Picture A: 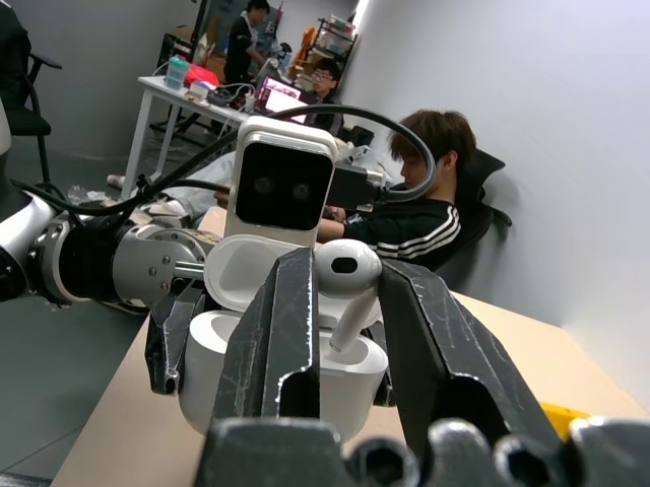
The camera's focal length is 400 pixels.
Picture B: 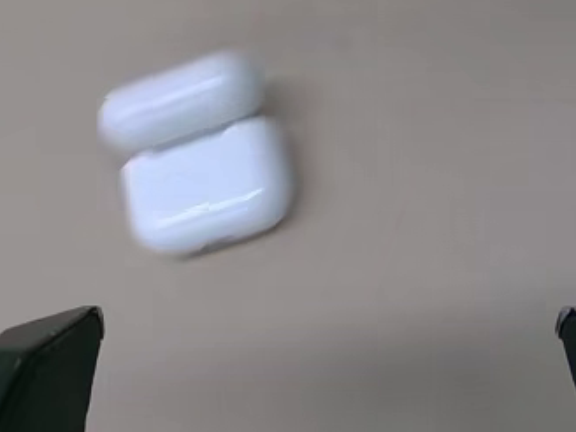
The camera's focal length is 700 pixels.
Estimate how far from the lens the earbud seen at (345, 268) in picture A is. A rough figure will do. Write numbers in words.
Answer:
Ten centimetres
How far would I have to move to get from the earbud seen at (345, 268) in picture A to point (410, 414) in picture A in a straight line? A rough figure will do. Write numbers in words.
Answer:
Four centimetres
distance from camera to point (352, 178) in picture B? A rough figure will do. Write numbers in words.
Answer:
Nineteen centimetres
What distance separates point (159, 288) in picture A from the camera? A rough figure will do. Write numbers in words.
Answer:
Twenty-six centimetres
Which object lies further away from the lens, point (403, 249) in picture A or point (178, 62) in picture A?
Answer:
Point (178, 62) in picture A
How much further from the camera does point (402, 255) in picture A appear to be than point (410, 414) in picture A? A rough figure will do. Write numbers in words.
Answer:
Ninety-seven centimetres
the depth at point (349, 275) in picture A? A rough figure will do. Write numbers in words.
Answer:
Ten centimetres
